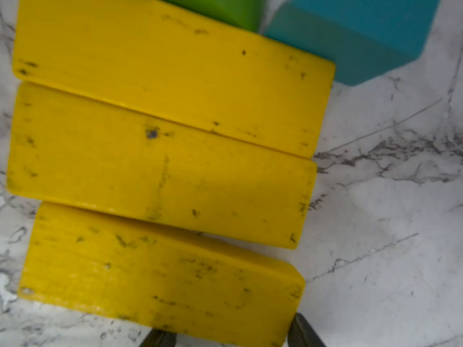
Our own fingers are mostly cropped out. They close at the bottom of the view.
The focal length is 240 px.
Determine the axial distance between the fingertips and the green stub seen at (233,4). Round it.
2 centimeters
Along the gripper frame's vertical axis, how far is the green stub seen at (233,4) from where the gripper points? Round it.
10 centimeters up
